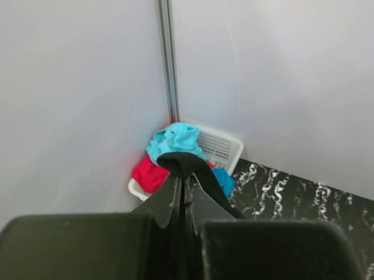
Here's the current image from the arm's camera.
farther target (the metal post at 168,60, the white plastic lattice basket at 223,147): the white plastic lattice basket
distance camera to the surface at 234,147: 0.84 metres
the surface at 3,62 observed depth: 0.36 metres
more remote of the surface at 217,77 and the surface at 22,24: the surface at 217,77
